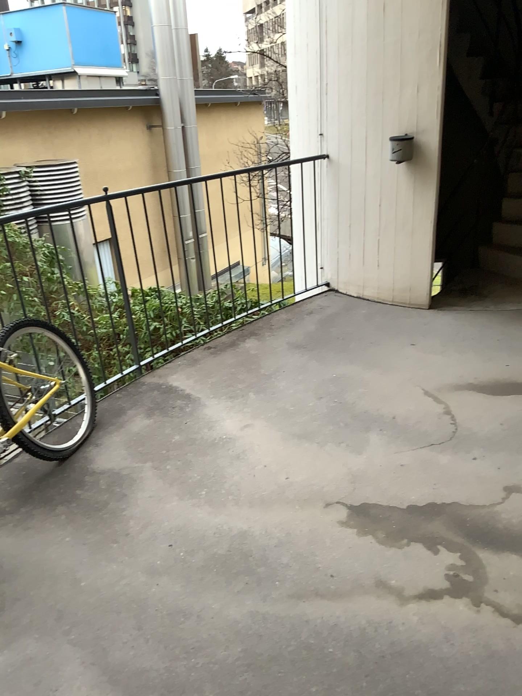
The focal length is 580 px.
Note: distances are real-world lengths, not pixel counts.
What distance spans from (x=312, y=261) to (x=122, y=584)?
11.1ft

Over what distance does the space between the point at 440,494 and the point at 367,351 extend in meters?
1.38

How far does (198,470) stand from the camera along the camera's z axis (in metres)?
2.42

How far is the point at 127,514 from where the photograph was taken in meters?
2.17

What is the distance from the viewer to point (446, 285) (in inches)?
183

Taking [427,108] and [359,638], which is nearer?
[359,638]

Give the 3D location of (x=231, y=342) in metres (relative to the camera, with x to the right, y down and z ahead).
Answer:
(-0.18, 0.01, 3.69)

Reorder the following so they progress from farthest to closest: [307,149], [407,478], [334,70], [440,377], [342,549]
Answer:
[307,149] > [334,70] > [440,377] > [407,478] > [342,549]

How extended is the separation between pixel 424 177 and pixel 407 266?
612 millimetres

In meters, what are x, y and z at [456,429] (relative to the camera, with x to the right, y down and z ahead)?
(0.89, 0.40, 2.62)

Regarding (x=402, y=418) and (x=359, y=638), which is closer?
(x=359, y=638)

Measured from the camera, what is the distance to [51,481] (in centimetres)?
239

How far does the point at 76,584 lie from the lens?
6.08 ft

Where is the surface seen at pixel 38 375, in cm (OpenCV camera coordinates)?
(-103, 16, 270)

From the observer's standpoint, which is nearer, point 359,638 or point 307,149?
point 359,638

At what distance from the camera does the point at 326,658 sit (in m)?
1.57

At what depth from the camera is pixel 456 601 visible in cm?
173

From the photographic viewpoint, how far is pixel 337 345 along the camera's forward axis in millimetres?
3580

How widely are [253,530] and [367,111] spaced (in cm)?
292

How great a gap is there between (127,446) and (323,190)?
9.09 ft

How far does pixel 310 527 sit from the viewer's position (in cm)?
206

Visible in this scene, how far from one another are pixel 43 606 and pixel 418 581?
1.16 metres

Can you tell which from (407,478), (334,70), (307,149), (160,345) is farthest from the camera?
(307,149)
